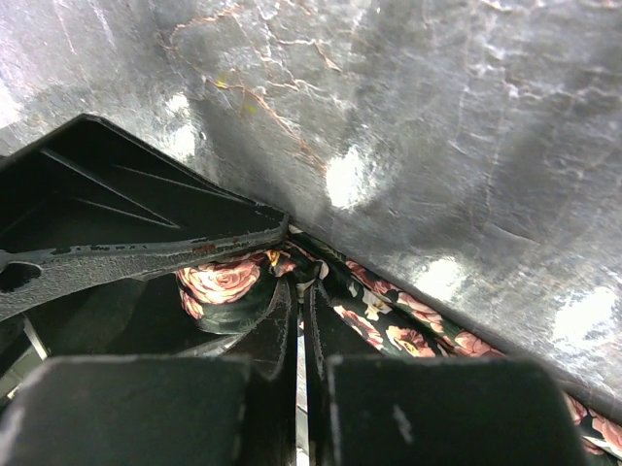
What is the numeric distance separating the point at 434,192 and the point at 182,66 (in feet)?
0.294

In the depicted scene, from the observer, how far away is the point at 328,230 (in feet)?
0.440

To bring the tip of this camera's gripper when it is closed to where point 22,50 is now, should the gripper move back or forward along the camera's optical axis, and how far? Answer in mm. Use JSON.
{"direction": "forward", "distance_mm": 34}

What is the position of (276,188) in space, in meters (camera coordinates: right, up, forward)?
(-0.012, 0.016, 0.136)

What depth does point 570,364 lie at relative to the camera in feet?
0.356

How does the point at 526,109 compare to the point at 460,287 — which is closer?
the point at 526,109

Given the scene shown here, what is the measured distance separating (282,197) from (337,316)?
53 mm

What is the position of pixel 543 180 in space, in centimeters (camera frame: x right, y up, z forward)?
(5.0, 1.1, 8.0)

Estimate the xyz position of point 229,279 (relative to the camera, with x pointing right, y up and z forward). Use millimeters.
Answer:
(-27, -16, 131)

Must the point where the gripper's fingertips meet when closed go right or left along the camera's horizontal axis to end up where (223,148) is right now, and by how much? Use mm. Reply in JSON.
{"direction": "left", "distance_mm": 30}

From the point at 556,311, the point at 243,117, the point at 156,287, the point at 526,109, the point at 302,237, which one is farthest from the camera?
the point at 156,287

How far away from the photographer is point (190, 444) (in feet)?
0.097

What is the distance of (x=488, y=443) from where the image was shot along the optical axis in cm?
3.0

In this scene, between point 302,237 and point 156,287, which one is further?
point 156,287

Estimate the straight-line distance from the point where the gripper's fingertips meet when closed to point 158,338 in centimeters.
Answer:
6.3

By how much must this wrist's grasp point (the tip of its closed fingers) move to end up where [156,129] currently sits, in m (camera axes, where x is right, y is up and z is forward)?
(-0.062, 0.064, 0.009)

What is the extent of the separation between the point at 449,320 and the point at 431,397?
0.336 feet

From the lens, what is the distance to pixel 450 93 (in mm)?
80

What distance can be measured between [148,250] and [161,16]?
7.1 cm

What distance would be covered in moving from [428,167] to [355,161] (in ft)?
0.070

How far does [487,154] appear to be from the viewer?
0.083 m

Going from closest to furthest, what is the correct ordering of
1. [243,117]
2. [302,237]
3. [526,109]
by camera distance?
[526,109] → [243,117] → [302,237]

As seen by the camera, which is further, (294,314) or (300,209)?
(300,209)

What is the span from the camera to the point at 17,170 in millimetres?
107

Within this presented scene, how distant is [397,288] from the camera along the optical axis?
5.19 inches

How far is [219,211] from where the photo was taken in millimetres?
130

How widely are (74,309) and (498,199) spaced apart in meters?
0.154
